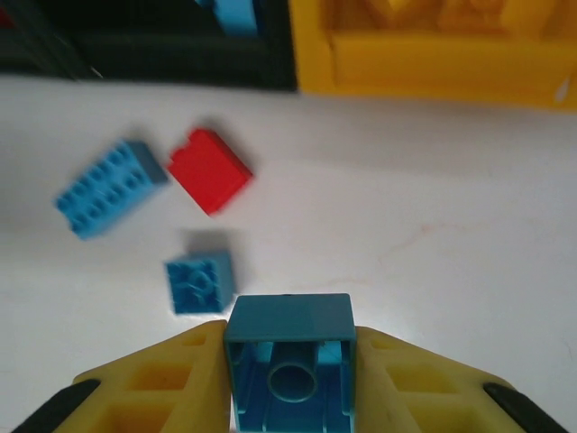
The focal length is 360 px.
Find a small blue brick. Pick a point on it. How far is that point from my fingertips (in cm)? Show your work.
Where the fingertips would meet: pixel (291, 343), depth ≈ 9.4 cm
Small blue brick: pixel (199, 282), depth ≈ 20.7 cm
Ahead = object depth − fingertip depth = 20.7 − 9.4 = 11.3 cm
Right of the fingertips ≈ -5.2 cm
Down from the fingertips ≈ 0.5 cm
Straight-line distance = √(ahead² + right² + down²) = √(11.3² + (-5.2)² + 0.5²) = 12.4 cm
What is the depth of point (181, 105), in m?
0.207
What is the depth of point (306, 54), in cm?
14.2
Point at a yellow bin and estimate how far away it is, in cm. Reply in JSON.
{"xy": [433, 72], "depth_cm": 14.1}
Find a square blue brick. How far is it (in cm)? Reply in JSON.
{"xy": [288, 317], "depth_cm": 8.5}
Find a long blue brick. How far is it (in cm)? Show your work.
Pixel: (110, 188)
Opposite edges: (68, 221), (151, 154)
Apparent span = √((151 − 68)² + (221 − 154)²) = 107 px
Real span ≈ 6.5 cm
Distance = focal length × real span ÷ apparent span = 360 × 6.5 ÷ 107 = 21.9 cm
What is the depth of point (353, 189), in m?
0.193
